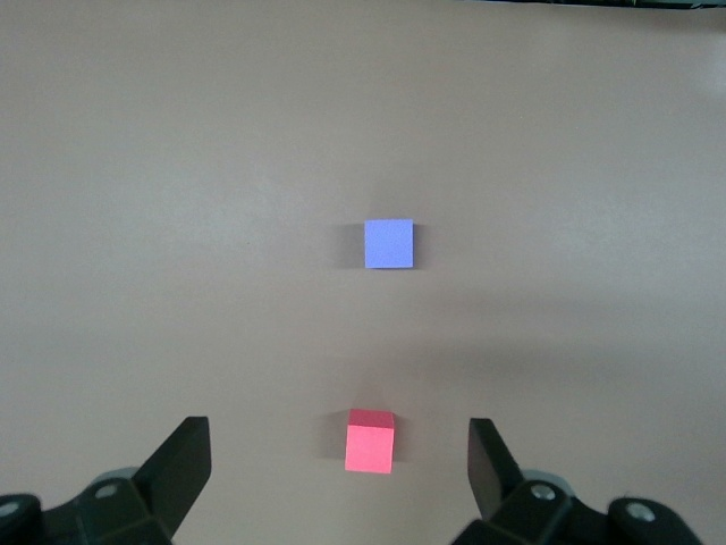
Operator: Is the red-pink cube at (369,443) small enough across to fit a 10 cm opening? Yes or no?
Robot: Yes
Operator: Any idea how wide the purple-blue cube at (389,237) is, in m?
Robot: 0.059 m wide.
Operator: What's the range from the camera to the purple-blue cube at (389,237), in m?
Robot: That's 0.554 m.
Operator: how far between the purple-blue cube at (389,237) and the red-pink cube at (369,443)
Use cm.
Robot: Estimated: 26.7 cm.
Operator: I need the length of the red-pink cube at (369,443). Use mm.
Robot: Best guess, 83 mm.
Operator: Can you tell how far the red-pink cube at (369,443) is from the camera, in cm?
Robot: The depth is 57.0 cm.
